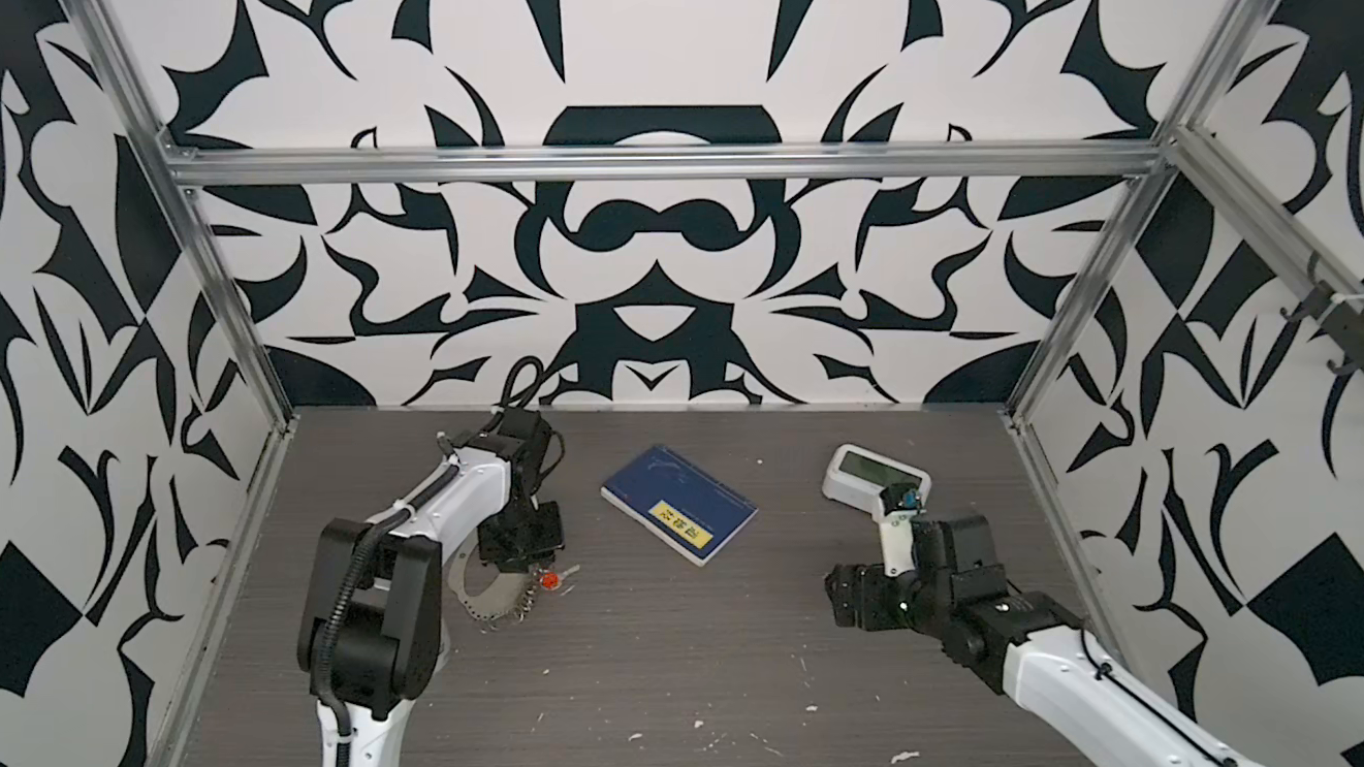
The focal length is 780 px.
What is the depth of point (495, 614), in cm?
99.8
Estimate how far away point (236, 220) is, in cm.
101.7
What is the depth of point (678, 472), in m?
1.144
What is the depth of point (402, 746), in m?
0.654
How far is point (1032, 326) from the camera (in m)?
1.159
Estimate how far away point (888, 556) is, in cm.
78.7
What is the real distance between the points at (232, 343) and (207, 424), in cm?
13.3
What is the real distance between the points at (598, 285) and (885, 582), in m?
0.579
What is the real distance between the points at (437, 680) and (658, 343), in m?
0.583
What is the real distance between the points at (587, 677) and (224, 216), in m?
0.746
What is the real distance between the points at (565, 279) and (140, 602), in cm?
67.8
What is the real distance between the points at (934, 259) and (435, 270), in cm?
69.2
